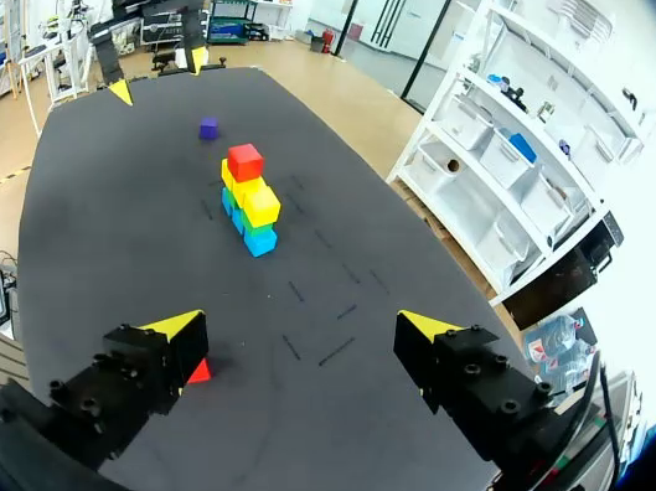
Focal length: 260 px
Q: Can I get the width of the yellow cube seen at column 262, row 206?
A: 3.9 cm.
